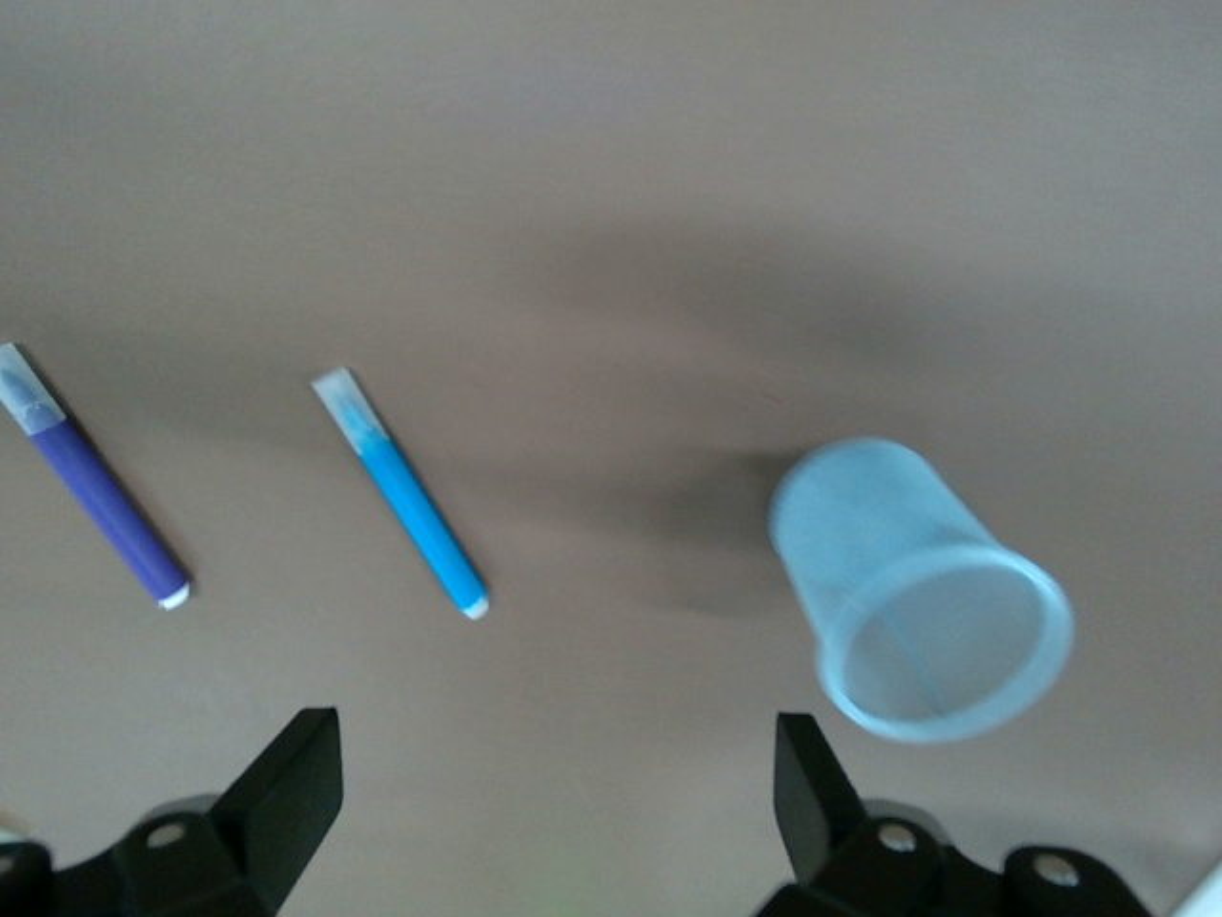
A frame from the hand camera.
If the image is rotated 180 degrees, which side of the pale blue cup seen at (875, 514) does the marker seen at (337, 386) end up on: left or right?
Right.
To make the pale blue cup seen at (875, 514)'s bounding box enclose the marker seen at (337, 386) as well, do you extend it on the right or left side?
Left.
